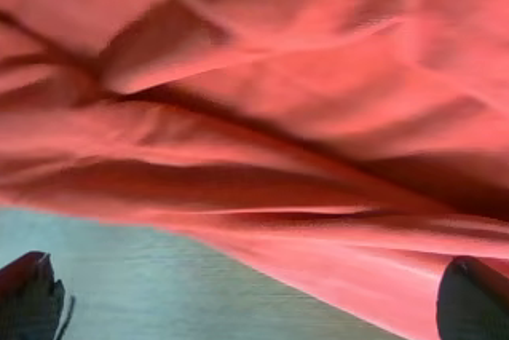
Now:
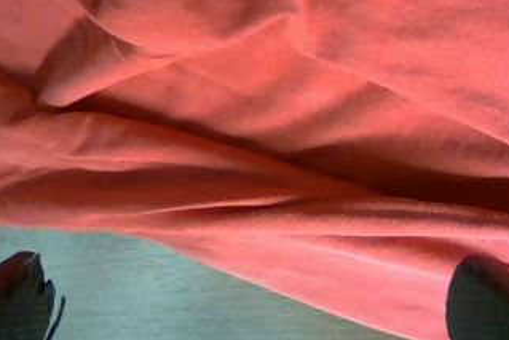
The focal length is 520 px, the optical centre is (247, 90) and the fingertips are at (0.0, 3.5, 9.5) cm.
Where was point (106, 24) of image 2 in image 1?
[215, 12]
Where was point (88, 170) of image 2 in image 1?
[147, 162]
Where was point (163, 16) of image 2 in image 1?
[282, 9]
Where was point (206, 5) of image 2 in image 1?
[328, 1]
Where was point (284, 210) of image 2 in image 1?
[361, 221]
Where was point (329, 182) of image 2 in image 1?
[406, 195]
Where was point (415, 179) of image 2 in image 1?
[497, 198]
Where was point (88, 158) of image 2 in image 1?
[152, 151]
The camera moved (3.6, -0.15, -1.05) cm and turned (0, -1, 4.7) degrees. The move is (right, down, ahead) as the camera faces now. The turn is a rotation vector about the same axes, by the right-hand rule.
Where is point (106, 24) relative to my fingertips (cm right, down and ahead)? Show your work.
Same point in image 1: (215, 12)
Lens distortion: small
Without the rotation = (215, 12) rotated by (0, 1, -4.7) degrees = (218, 15)
Disparity in x = 218 - 106 = 112 px
Pixels from centre = 218 - 247 = -29 px
Depth = (focal length · move right - pixels from centre · move ahead) / disparity = (520 · 3.6 - (-29) · (-1.05)) / 112 = (1872 - 30.45) / 112 = 1841.55 / 112 = 16.4 cm
Right of the camera = (x - centre x) · depth / focal length = (106 - 247) · 16.4 / 520 = -4.4 cm
Down from the camera = (y - centre y) · depth / focal length = (24 - 90) · 16.4 / 520 = -2.1 cm
From the fingertips = (right, down, depth) - fingertips = (-4.4, -2.1, 16.4) - (0.0, 3.5, 9.5) = (-4.4, -5.6, 6.9) cm
Between the fingers? no
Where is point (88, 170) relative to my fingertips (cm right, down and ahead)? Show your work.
Same point in image 1: (147, 162)
Lens distortion: small
Without the rotation = (147, 162) rotated by (0, 1, -4.7) degrees = (163, 169)
Disparity in x = 163 - 88 = 75 px
Pixels from centre = 163 - 247 = -84 px
Depth = (focal length · move right - pixels from centre · move ahead) / disparity = (520 · 3.6 - (-84) · (-1.05)) / 75 = (1872 - 88.2) / 75 = 1783.8 / 75 = 23.8 cm
Right of the camera = (x - centre x) · depth / focal length = (88 - 247) · 23.8 / 520 = -7.3 cm
Down from the camera = (y - centre y) · depth / focal length = (170 - 90) · 23.8 / 520 = 3.7 cm
From the fingertips = (right, down, depth) - fingertips = (-7.3, 3.7, 23.8) - (0.0, 3.5, 9.5) = (-7.3, 0.2, 14.3) cm
Between the fingers? no
